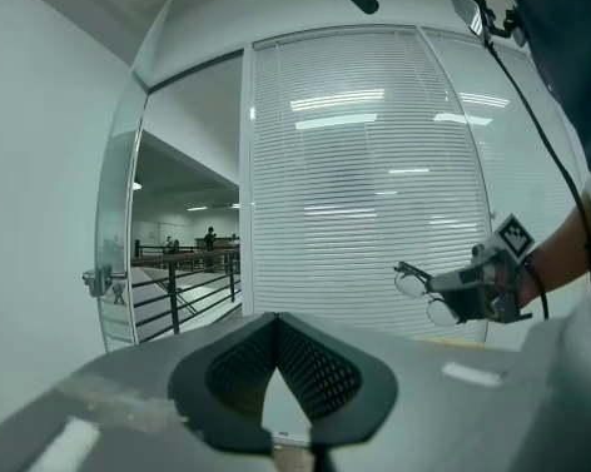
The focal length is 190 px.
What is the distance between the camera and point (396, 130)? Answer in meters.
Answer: 0.758
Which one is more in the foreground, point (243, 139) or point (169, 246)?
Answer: point (243, 139)
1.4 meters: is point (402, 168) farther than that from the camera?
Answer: no
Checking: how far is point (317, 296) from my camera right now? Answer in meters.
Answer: 0.788
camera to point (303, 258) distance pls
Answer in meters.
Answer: 0.797
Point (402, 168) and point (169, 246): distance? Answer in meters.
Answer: 4.596
